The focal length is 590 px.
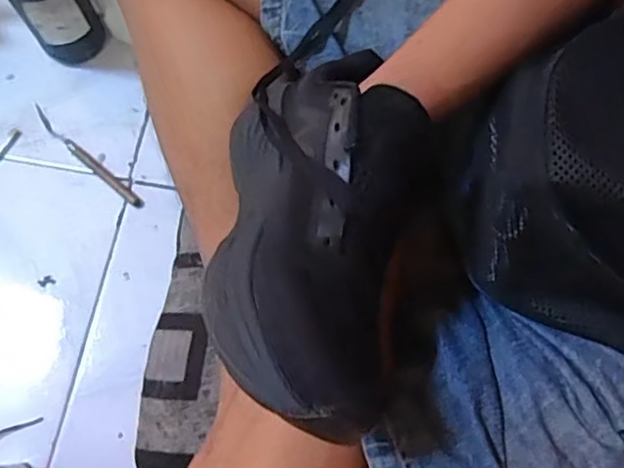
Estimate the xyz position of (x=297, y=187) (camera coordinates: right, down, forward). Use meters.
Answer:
(-0.008, -0.027, 0.336)

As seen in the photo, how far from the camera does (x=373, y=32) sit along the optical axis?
0.451 m

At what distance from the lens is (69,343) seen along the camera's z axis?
0.543 metres

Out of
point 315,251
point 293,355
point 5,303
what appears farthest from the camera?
point 5,303

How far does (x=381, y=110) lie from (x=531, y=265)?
0.151m

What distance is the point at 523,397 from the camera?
1.220ft

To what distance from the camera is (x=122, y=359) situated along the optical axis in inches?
21.17

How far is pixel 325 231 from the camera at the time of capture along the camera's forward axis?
0.314 metres

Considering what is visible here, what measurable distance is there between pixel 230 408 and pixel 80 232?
26.8cm

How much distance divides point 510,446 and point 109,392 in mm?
349

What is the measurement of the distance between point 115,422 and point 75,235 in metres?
0.183

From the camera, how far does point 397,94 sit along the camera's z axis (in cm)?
34.8

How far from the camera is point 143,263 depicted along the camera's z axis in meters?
0.565

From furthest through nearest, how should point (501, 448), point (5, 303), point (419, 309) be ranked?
point (5, 303), point (419, 309), point (501, 448)

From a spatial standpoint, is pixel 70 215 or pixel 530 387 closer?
pixel 530 387

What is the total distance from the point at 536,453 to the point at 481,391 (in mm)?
46

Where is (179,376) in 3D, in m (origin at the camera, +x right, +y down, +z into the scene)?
(-0.113, 0.120, 0.498)

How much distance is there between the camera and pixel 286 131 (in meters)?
0.383

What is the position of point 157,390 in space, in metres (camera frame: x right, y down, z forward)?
(-0.131, 0.132, 0.498)

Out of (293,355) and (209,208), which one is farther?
(209,208)

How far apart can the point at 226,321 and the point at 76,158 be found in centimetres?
37.2

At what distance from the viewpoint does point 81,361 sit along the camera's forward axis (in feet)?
1.766

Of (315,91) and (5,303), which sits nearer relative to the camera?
(315,91)
